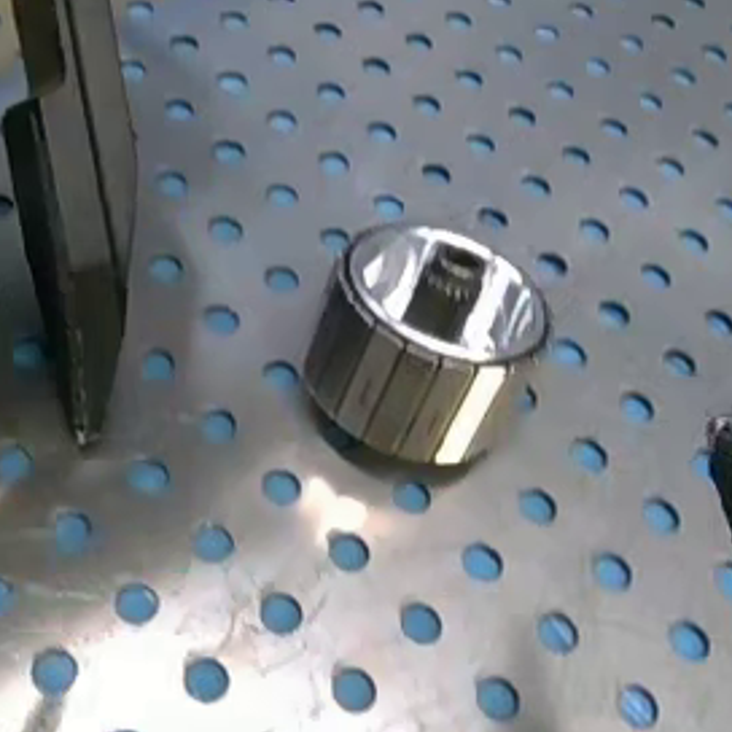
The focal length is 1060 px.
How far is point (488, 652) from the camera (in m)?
0.158
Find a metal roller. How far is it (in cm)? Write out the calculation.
Position in the image: (429, 332)
Endpoints: (327, 305), (521, 385)
Apparent size = sqrt((521 - 327)^2 + (385 - 305)^2) = 210 px
Actual size: about 3.2 cm
Depth = focal length * actual size / apparent size = 1060 * 3.2 / 210 = 16.2 cm
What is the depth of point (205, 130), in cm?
21.6
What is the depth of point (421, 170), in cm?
21.9
